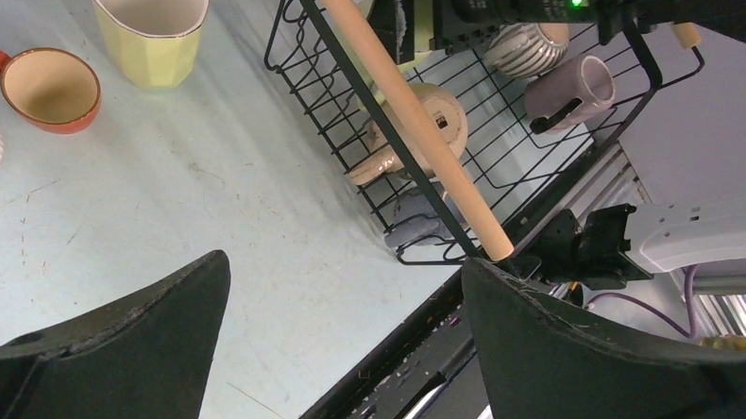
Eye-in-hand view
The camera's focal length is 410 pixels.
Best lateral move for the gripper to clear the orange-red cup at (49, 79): right.
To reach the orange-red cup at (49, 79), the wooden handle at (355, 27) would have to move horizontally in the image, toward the left.
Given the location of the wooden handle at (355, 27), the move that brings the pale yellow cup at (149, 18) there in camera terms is 19 centimeters right, 5 centimeters down and 9 centimeters back.
